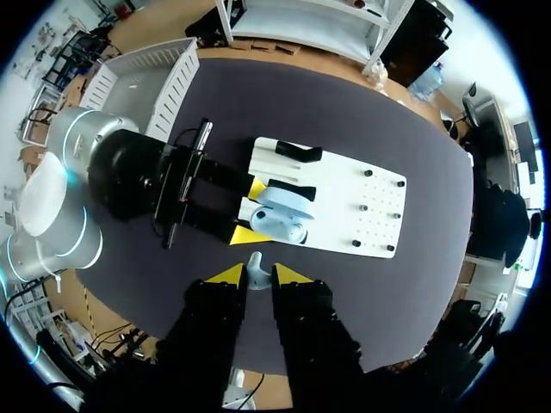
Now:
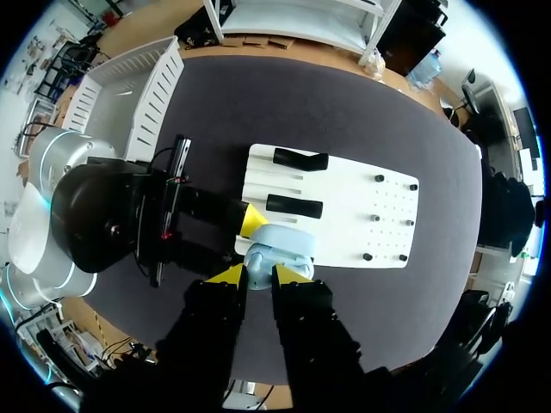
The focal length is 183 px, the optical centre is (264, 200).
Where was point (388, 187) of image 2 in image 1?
[376, 181]
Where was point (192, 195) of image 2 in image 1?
[212, 165]
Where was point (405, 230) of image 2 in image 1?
[392, 222]
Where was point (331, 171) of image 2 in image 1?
[325, 163]
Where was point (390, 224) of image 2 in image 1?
[378, 215]
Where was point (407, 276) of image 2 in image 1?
[395, 268]
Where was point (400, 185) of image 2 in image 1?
[388, 181]
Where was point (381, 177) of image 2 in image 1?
[370, 172]
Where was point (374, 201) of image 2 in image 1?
[364, 193]
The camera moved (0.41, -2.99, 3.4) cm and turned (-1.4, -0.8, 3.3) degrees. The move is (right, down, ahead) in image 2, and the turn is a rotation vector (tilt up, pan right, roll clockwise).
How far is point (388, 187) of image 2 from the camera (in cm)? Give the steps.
Same point in image 1: (376, 181)
Lens distortion: too large to triangulate
Depth ≈ 24.0 cm
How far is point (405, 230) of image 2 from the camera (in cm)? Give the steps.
Same point in image 1: (392, 222)
Lens distortion: too large to triangulate
Depth ≈ 23.8 cm
